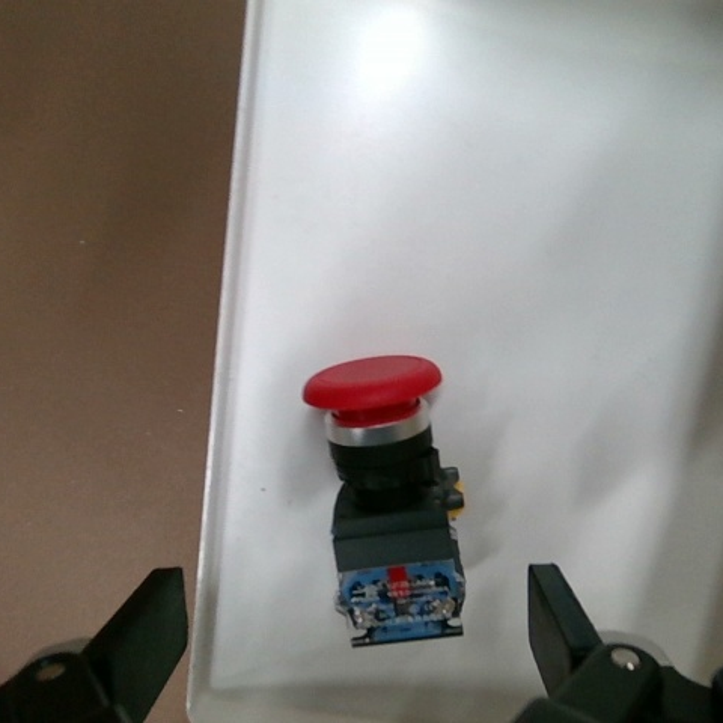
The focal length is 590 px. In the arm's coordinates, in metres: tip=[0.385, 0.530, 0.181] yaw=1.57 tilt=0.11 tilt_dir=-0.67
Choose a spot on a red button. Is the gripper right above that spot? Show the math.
Red button: at (377, 390)
Spot straight below the gripper: (358, 567)
Offset right in the image ≈ 0.006 m
Offset up in the image ≈ 0.052 m
Image right, in the arm's axes = (cos(yaw), sin(yaw)) = (cos(1.57), sin(1.57)) = (0.001, 1.000)
Image up, in the arm's axes = (-sin(yaw), cos(yaw)) = (-1.000, 0.001)
Move = offset right × image right + offset up × image up = 0.006 × (0.001, 1.000) + 0.052 × (-1.000, 0.001) = (-0.052, 0.006) m
Goal = tip + move = (0.385, 0.530) + (-0.052, 0.006) = (0.333, 0.536) m
Distance to move = √((-0.052)² + 0.006²) = 0.052 m
Lined up (within 0.02 m)? 0.052 ≥ 0.02, so no
